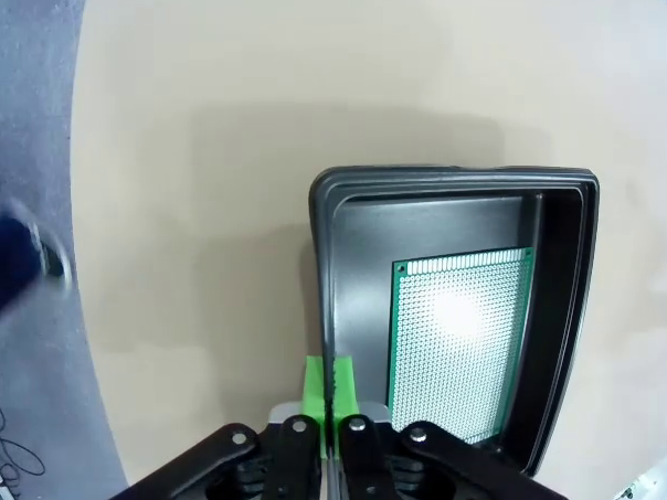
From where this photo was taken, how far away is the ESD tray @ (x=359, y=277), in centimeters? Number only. 14.9
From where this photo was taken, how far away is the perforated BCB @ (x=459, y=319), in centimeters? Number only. 16.7
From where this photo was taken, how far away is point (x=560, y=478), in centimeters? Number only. 29.4
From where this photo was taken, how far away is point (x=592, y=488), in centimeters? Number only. 33.5
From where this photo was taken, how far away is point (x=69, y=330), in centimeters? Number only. 88.2
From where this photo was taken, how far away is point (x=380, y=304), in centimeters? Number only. 15.4
